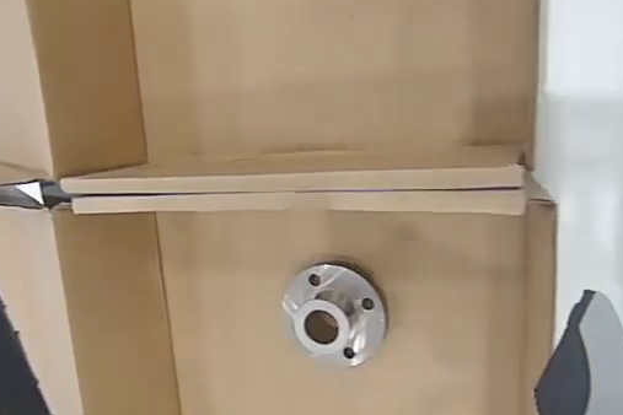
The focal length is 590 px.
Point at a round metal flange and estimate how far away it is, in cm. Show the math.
Location: (332, 313)
Endpoints: (318, 264), (357, 365)
Apparent size = sqrt((357 - 318)^2 + (365 - 264)^2) = 108 px
Actual size ≈ 5.7 cm
Distance from the camera = focal length * actual size / apparent size = 590 * 5.7 / 108 = 31.1 cm
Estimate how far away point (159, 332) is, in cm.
35.7
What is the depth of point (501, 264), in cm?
26.9
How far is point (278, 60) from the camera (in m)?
0.29
